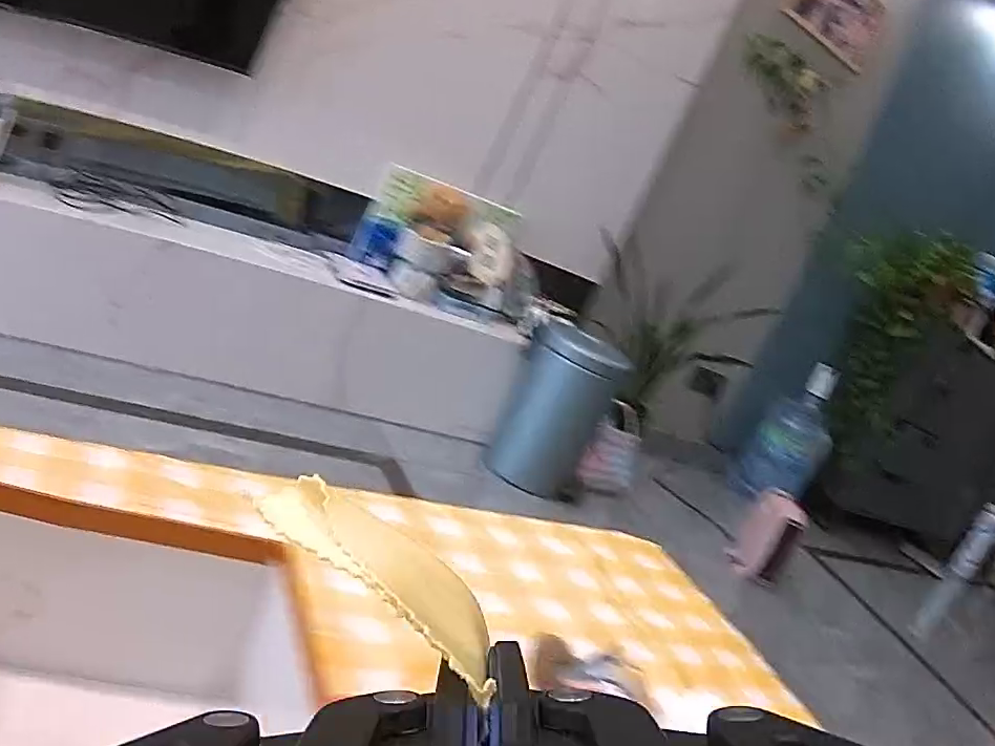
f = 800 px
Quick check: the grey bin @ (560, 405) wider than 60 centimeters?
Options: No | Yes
No
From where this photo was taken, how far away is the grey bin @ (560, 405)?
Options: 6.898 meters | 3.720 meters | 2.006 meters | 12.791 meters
2.006 meters
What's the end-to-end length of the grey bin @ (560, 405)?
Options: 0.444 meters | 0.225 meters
0.444 meters
